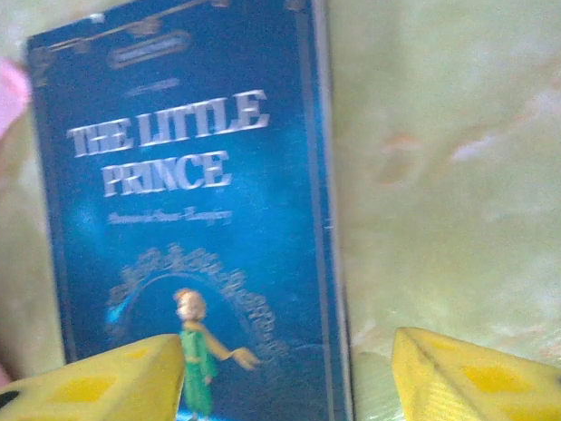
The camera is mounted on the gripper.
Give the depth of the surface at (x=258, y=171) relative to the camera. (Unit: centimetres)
12.5
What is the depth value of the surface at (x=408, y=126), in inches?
4.7
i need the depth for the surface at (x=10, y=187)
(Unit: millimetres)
195
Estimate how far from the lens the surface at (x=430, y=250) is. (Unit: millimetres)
122
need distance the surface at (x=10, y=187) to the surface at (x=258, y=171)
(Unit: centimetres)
16.0
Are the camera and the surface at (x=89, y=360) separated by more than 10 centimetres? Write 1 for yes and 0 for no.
0
